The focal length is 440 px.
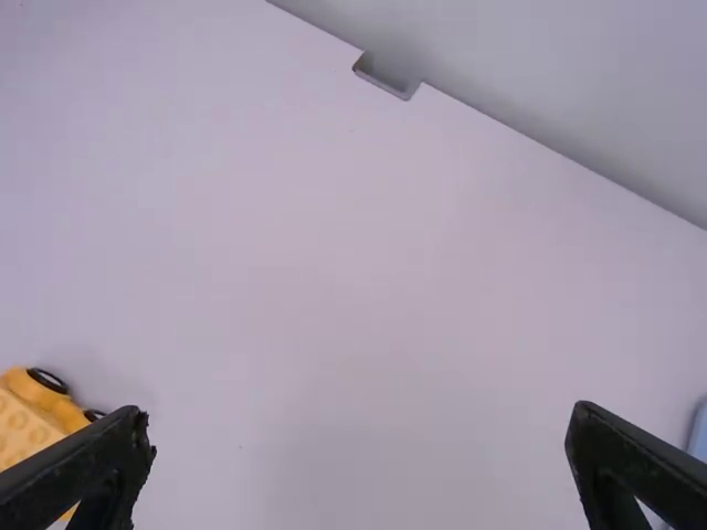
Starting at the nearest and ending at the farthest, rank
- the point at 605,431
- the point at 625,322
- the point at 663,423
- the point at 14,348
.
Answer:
the point at 605,431 < the point at 14,348 < the point at 663,423 < the point at 625,322

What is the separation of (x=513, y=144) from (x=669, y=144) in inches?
5.08

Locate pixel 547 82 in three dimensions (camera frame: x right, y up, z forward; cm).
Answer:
(17.2, 16.8, 38.4)

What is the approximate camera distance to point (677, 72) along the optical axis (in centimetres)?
32.6

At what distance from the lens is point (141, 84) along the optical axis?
1.279ft

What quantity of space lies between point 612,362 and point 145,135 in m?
0.433

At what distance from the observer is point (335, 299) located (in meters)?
0.339

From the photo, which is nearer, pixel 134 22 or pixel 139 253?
pixel 139 253

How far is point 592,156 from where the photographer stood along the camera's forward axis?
0.419 meters

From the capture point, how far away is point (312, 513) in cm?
28.6

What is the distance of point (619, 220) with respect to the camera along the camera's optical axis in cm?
39.3

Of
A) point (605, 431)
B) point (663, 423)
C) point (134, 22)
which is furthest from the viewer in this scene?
point (134, 22)

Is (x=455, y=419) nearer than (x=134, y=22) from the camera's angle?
Yes

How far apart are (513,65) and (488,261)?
18.1 centimetres

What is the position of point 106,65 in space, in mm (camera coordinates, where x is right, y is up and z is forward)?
(-228, 188, 393)

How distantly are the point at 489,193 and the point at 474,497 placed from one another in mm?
247

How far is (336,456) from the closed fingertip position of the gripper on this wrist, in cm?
22.6

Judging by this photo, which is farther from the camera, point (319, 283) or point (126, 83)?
point (126, 83)

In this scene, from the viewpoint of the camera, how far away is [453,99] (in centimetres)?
42.2

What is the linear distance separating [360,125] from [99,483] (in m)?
0.368

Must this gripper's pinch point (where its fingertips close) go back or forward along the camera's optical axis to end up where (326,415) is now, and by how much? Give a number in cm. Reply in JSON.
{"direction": "forward", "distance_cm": 21.4}

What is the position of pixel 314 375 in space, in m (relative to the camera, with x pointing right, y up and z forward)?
(-0.030, -0.077, 0.318)

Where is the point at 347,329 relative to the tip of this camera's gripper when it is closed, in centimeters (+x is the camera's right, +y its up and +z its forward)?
(-0.6, -1.1, 23.7)

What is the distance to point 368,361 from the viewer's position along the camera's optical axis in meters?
0.325

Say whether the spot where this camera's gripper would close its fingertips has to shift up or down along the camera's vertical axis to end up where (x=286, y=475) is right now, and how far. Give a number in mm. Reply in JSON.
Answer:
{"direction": "down", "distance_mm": 105}

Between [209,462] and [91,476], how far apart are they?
24.0cm

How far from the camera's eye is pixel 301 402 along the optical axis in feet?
1.017
